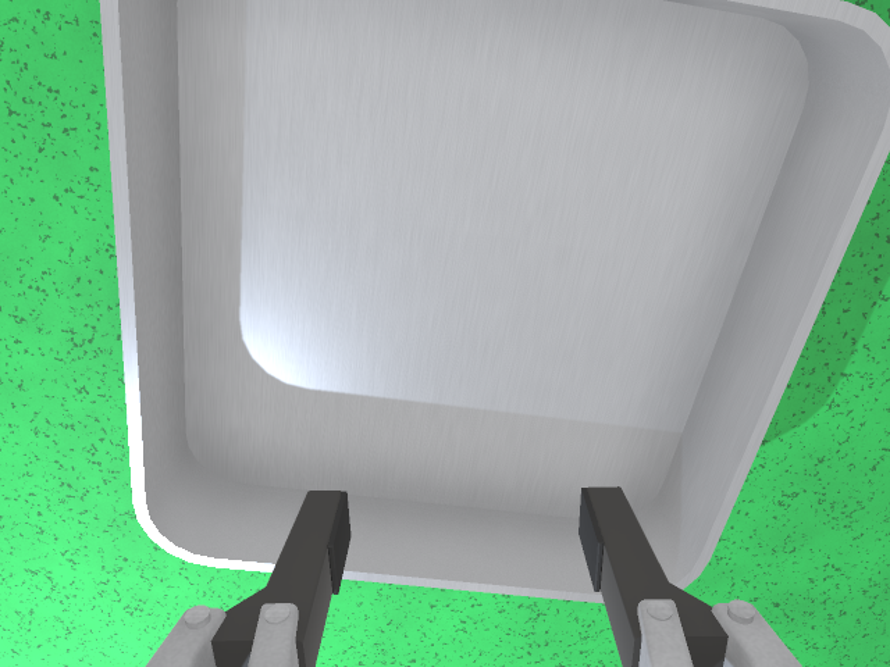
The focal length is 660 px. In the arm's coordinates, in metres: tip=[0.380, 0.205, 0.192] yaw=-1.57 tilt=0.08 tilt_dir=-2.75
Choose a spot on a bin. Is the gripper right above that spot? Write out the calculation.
Bin: pixel (473, 266)
Going straight down, the gripper lands at: (447, 285)
Offset right in the image: about 0.012 m
Offset up in the image: about 0.010 m
Image right, in the arm's axes = (cos(yaw), sin(yaw)) = (cos(-1.57), sin(-1.57)) = (0.001, -1.000)
Image up, in the arm's axes = (-sin(yaw), cos(yaw)) = (1.000, 0.001)
Move = offset right * image right + offset up * image up = 0.012 * (0.001, -1.000) + 0.010 * (1.000, 0.001) = (0.010, -0.012) m
Target = tip + move = (0.380, 0.205) + (0.010, -0.012) = (0.390, 0.193) m
Length of the move = sqrt(0.010^2 + (-0.012)^2) = 0.016 m
Lined up (within 0.02 m)? 0.016 < 0.02, so yes
